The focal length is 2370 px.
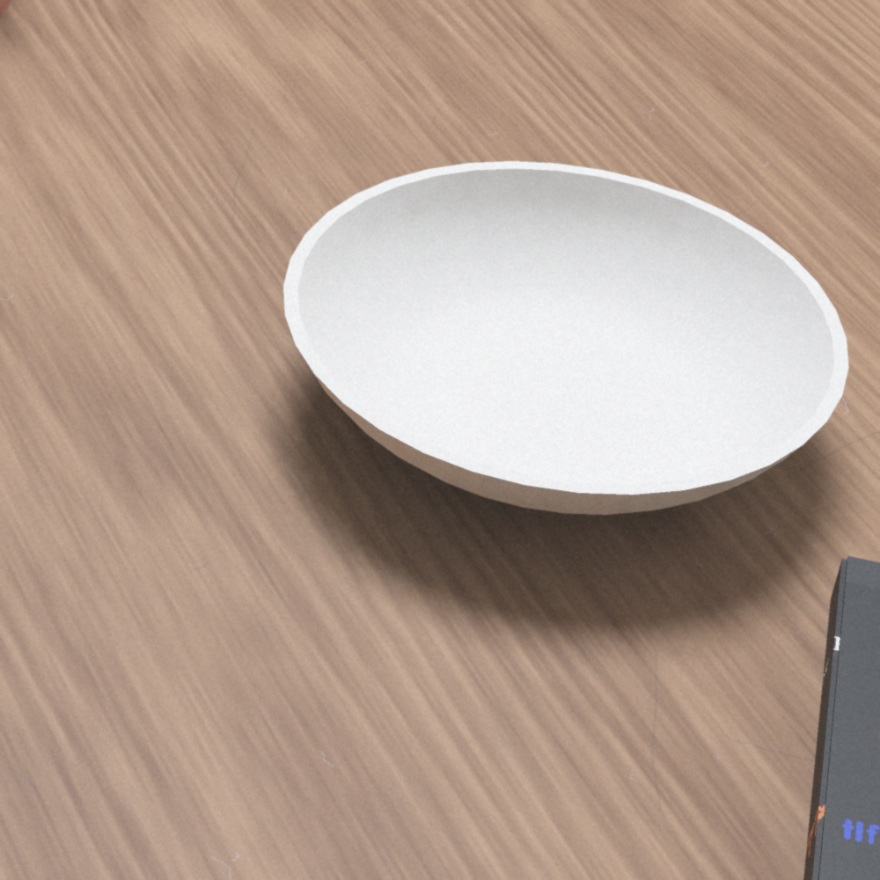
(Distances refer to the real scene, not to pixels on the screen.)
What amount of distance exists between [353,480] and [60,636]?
3.00 inches

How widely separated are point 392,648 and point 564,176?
0.468 feet

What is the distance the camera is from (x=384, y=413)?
499 millimetres

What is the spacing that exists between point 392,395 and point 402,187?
2.16 inches

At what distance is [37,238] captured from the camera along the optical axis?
1.803 feet

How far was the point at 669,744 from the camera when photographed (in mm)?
442

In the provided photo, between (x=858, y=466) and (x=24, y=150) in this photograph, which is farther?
(x=24, y=150)

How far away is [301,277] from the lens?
1.650ft

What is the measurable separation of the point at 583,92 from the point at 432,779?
0.847 ft

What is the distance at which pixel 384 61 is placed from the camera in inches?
24.94

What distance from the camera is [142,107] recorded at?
60.1cm

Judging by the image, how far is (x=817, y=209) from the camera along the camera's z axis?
23.56 inches

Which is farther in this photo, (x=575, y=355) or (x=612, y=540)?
(x=575, y=355)

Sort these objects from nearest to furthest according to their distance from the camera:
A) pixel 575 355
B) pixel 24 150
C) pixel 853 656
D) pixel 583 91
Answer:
pixel 853 656 < pixel 575 355 < pixel 24 150 < pixel 583 91

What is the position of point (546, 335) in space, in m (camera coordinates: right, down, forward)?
(0.024, -0.023, 0.535)

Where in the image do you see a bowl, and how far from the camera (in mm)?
(564,335), 535 mm

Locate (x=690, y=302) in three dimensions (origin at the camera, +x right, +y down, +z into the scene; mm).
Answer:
(57, -31, 539)

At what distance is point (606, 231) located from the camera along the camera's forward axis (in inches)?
21.59
